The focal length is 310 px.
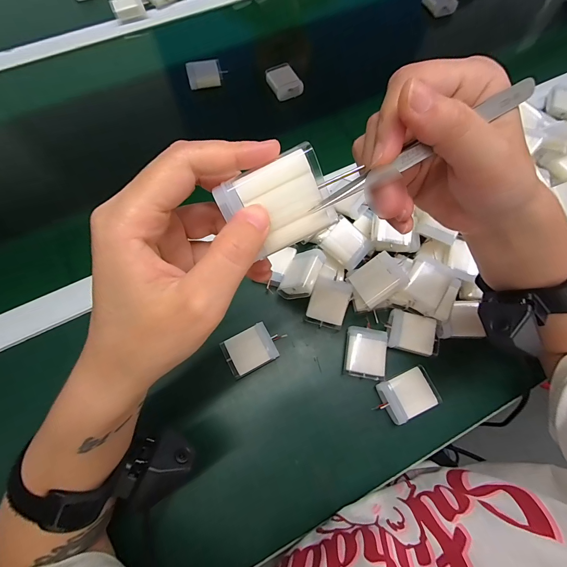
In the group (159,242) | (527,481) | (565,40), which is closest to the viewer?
(159,242)

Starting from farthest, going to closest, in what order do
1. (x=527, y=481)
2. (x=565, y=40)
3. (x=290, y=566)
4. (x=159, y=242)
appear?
(x=565, y=40) > (x=527, y=481) > (x=290, y=566) > (x=159, y=242)

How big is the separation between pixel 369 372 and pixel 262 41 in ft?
3.576

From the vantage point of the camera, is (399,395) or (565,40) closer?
(399,395)

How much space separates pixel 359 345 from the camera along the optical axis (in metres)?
0.325

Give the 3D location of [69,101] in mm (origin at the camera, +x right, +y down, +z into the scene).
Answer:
(-791, -670, 1134)

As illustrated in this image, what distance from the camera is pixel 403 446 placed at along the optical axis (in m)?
0.308

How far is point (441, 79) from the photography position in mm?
139

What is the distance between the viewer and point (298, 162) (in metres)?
0.141

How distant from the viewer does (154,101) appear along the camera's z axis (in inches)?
47.66

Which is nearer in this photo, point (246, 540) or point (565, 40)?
point (246, 540)

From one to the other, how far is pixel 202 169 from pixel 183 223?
0.146 ft

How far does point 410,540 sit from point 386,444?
7.8 cm

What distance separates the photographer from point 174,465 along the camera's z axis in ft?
0.705

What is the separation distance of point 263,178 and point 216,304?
6.2cm

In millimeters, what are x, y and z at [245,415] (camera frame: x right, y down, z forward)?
(-40, 137, 318)

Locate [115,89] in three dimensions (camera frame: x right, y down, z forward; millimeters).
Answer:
(-620, -717, 1139)

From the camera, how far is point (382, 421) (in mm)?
317

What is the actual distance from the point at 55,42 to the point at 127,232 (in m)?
0.622

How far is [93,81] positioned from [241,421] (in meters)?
1.336

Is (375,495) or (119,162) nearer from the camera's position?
(375,495)

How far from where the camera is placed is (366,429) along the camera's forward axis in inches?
12.41

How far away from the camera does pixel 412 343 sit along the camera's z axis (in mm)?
327
